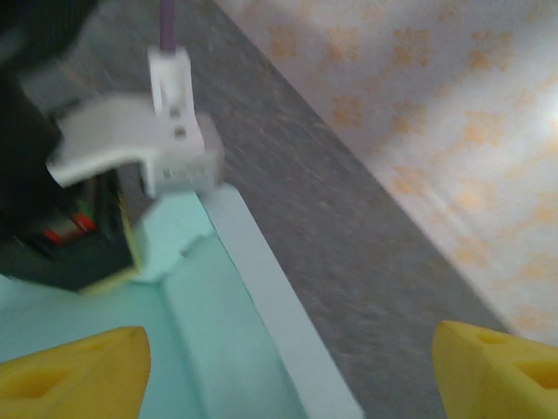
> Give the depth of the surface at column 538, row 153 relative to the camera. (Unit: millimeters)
About 446 mm
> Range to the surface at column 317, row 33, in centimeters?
About 51.3 cm
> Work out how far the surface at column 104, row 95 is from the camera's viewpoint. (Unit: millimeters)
About 343 mm
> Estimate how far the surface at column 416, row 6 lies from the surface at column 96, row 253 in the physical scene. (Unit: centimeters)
About 45.8 cm
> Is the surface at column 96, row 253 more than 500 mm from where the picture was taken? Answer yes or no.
No
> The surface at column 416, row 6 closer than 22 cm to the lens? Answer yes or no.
No
